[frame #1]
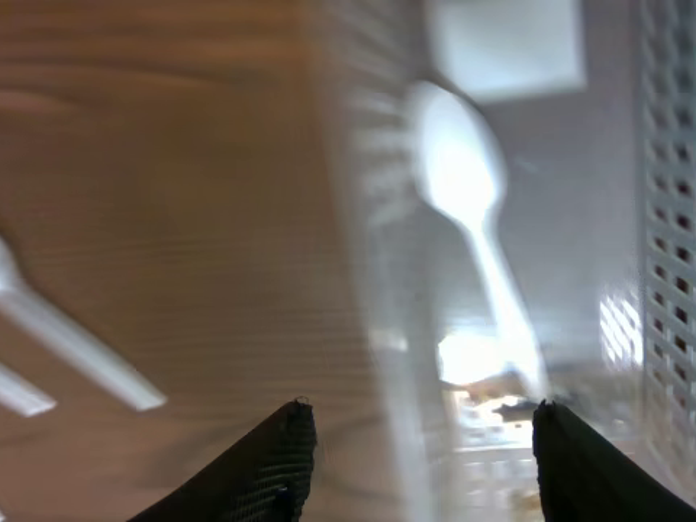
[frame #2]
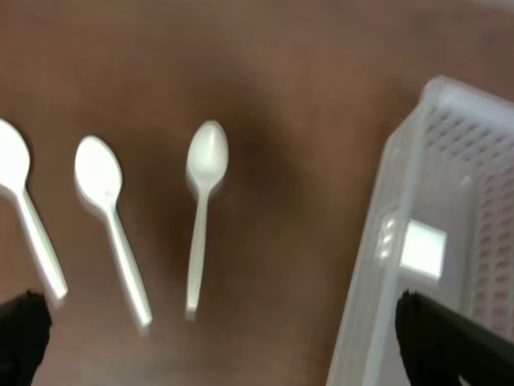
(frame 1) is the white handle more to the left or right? left
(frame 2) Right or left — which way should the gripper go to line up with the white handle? left
